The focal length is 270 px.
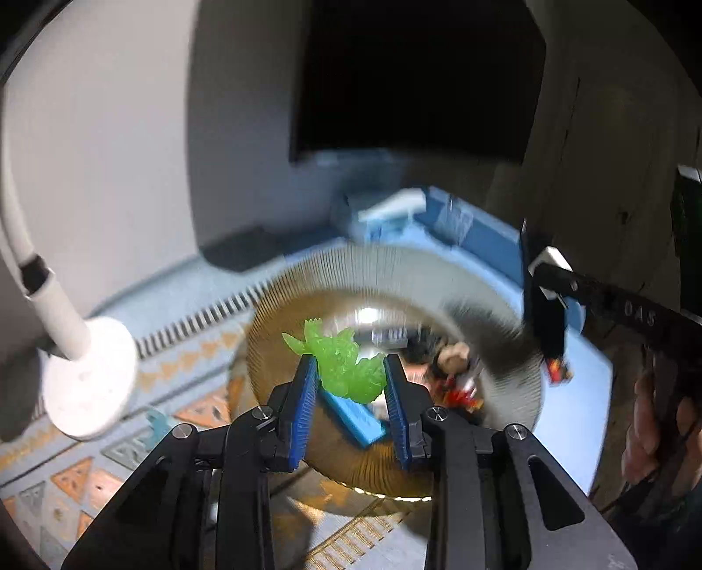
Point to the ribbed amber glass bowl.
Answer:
[508,333]

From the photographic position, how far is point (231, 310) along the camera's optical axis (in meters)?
0.302

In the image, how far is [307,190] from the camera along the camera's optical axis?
0.406 meters

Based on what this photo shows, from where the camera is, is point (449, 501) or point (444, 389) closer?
point (449, 501)

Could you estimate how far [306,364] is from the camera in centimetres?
10.9

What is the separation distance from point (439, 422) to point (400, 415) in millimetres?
13

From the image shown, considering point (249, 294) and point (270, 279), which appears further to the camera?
point (270, 279)

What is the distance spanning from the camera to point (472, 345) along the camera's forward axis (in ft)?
0.988

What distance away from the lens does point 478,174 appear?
0.843 meters

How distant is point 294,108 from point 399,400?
25.9cm

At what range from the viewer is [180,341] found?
0.257 metres

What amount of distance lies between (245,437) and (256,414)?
0.039 feet

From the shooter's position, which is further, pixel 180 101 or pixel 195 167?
pixel 195 167

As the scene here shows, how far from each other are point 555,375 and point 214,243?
51.2 centimetres

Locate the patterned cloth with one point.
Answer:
[88,473]

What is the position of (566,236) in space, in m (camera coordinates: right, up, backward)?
(1.023, 0.267, -0.935)

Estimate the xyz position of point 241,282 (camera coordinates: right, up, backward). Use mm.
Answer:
(-141, 14, -339)

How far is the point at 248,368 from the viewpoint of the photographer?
17.4 cm

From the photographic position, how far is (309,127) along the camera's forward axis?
0.232 metres
